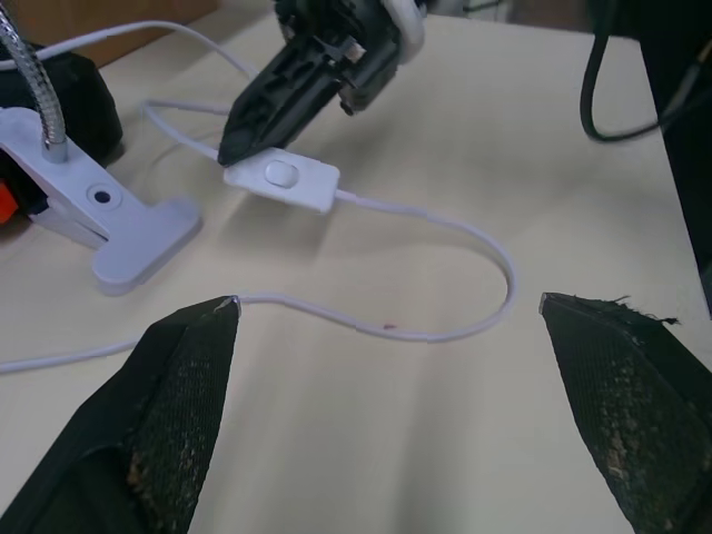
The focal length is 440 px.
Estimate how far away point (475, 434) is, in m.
0.189
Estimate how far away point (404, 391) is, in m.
0.202
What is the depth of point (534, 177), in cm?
31.7
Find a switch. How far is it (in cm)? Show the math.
Pixel: (279, 178)
Edges: (266, 169), (297, 179)
Span in pixels = sqrt((297 - 266)**2 + (179 - 169)**2) = 33 px
Physical span ~ 1.6 cm
Distance = focal length * physical span / span in pixels = 440 * 1.6 / 33 = 21.3 cm
